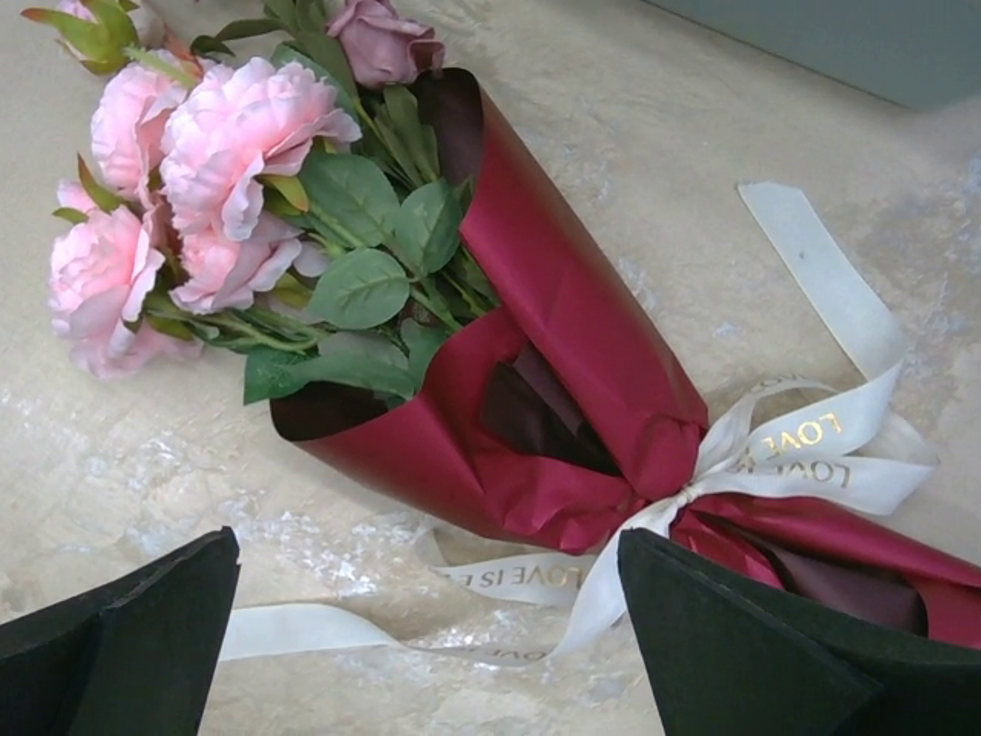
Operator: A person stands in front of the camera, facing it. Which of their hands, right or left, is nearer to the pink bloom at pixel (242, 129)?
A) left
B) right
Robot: B)
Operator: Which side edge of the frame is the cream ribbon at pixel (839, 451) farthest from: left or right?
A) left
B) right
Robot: A)
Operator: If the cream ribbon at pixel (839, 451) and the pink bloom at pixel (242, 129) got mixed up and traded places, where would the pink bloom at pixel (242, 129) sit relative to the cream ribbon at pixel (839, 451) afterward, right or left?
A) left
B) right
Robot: B)
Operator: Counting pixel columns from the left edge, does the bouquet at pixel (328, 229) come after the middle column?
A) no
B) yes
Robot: A)
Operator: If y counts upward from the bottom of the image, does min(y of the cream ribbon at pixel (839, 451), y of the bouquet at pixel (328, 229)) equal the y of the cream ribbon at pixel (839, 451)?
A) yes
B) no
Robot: A)
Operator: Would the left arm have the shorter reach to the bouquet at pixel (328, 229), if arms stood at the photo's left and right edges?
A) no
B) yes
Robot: B)
